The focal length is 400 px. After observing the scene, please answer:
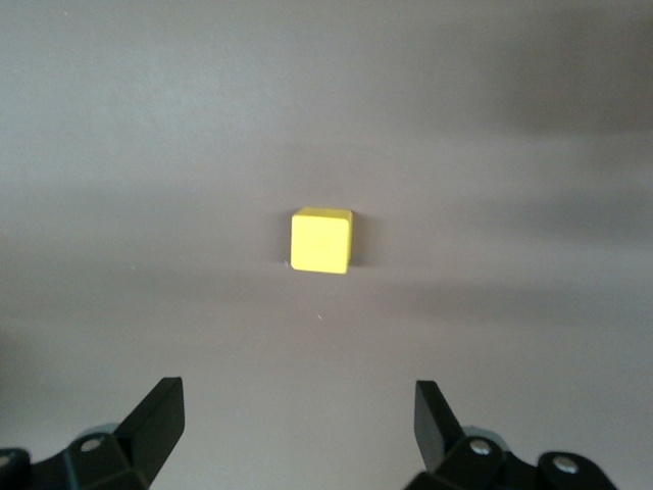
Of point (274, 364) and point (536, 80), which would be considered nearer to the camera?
point (536, 80)

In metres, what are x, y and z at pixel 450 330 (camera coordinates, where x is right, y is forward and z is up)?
(0.125, 0.407, -0.086)

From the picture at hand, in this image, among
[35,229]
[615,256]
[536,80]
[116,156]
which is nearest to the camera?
[536,80]

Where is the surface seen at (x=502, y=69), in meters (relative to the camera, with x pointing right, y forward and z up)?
(0.150, 0.339, 0.153)

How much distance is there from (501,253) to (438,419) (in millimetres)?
297

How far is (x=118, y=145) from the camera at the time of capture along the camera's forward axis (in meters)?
0.399

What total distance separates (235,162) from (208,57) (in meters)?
0.099

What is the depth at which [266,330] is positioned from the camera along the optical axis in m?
0.432

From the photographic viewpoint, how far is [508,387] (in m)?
0.415

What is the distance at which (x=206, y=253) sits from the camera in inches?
16.43

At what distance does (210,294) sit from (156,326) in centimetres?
8.0

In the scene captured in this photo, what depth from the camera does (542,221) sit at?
1.206 feet

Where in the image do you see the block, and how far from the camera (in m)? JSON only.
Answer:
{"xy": [320, 240], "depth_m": 0.346}

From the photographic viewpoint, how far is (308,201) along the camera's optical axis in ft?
1.281

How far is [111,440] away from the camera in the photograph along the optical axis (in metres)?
0.110

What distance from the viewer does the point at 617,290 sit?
375 millimetres

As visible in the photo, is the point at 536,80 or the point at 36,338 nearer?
the point at 536,80

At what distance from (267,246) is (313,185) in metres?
0.080
